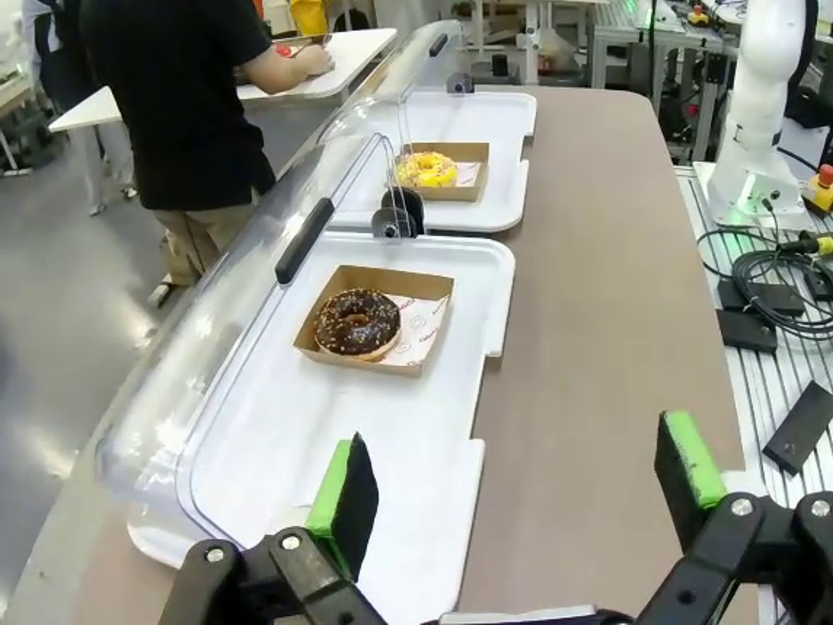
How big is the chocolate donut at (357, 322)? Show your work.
Real size ≈ 9.1 cm
Edges: (317, 315), (399, 330)
Apparent size = √((399 - 317)² + (330 - 315)²) = 83 px
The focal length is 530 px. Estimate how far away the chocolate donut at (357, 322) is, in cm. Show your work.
Depth = focal length × real size / apparent size = 530 × 9.1 / 83 = 58.1 cm
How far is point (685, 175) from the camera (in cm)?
107.1
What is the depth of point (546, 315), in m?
0.585
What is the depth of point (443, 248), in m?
0.647
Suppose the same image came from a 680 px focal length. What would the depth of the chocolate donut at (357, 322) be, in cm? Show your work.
Depth = focal length × real size / apparent size = 680 × 9.1 / 83 = 74.6 cm
